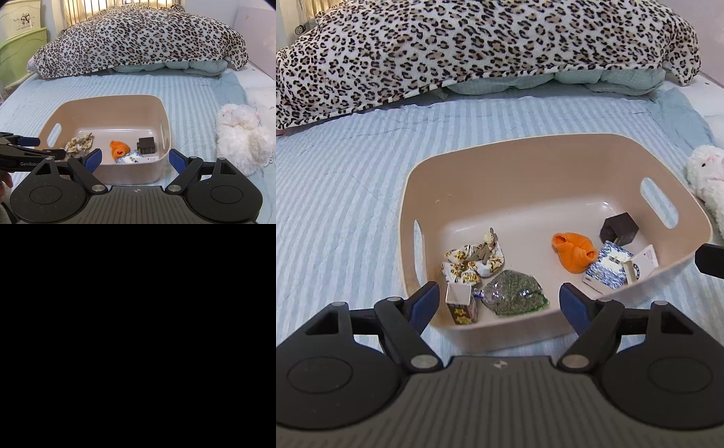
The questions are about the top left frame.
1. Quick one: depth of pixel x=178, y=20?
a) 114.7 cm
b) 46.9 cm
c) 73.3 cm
b)
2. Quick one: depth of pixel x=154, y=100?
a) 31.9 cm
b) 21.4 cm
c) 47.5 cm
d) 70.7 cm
a)
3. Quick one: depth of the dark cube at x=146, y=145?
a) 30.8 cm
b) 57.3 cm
a)
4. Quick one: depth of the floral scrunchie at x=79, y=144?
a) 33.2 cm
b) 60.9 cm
a)
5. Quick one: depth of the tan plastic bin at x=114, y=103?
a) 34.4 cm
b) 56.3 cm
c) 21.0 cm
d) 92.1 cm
a)
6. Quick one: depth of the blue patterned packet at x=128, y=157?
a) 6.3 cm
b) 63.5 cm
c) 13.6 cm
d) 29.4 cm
d)
